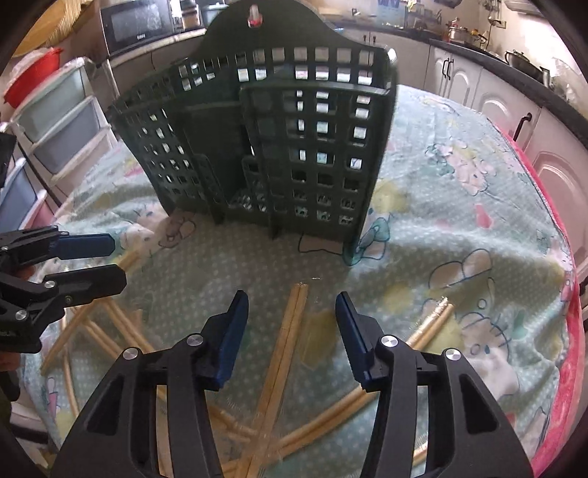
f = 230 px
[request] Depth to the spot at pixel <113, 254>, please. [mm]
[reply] 164 mm.
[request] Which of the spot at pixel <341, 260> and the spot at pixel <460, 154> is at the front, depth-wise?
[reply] The spot at pixel <341, 260>.
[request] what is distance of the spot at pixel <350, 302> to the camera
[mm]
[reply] 107 mm.
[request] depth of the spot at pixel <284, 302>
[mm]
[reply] 134 mm.
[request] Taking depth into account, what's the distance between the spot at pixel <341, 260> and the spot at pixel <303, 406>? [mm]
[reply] 94 mm.
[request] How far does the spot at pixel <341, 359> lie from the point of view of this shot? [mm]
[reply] 111 mm.
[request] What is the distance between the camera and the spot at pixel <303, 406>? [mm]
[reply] 97 mm.
